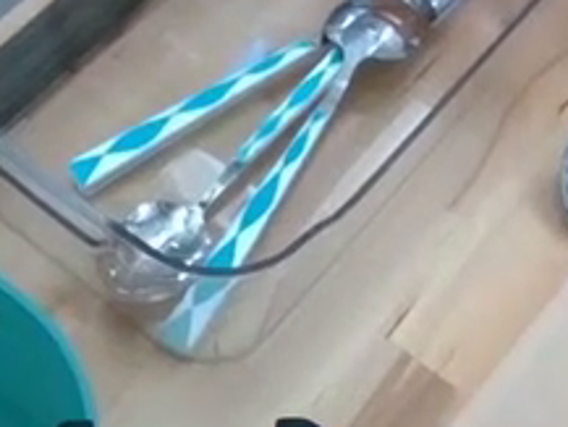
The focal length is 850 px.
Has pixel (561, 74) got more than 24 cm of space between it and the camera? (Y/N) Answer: Y
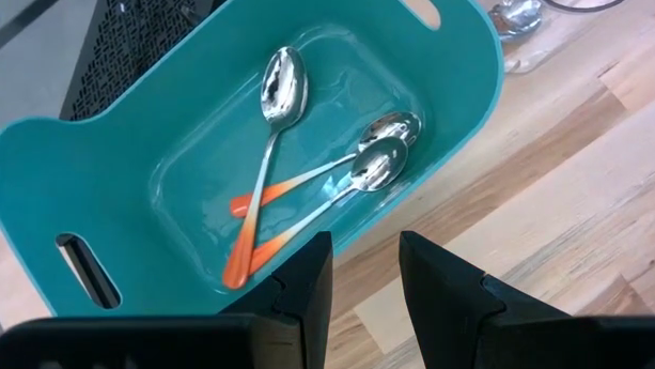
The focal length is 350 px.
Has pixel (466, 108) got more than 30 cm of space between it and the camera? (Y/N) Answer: N
